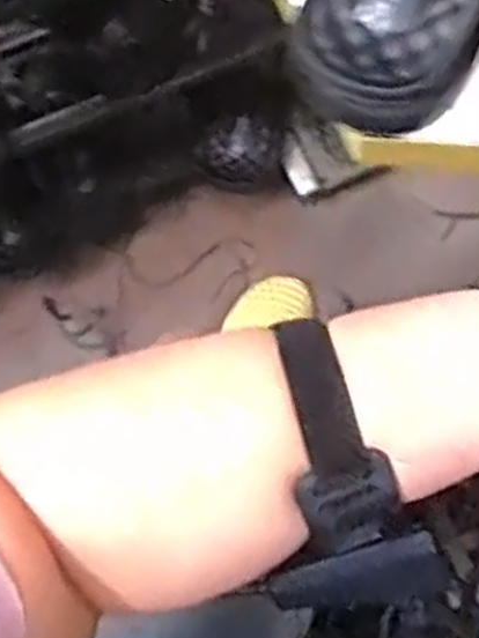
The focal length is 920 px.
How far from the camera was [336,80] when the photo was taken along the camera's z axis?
41.1cm

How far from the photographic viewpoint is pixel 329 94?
0.418 metres

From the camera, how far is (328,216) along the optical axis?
1.157 m

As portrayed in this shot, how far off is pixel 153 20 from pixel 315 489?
24.50 inches

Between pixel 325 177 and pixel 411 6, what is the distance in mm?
671

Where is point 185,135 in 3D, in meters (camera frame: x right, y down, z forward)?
(-0.062, -0.212, 1.051)

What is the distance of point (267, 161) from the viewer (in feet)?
3.444

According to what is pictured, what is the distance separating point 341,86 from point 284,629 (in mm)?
469

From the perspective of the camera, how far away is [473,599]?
78.3cm

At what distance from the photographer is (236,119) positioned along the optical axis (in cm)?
104.3

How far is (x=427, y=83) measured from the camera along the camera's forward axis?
0.406 m

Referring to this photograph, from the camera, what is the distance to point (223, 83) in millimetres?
1018

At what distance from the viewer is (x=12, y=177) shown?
1022 millimetres

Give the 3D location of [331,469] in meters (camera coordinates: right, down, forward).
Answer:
(0.034, 0.053, 0.336)

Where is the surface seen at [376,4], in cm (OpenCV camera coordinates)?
(6.4, -14.8, 41.4)

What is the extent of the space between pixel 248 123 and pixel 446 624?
0.557m

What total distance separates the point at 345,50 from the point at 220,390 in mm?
172

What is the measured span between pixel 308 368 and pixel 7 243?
0.794 m
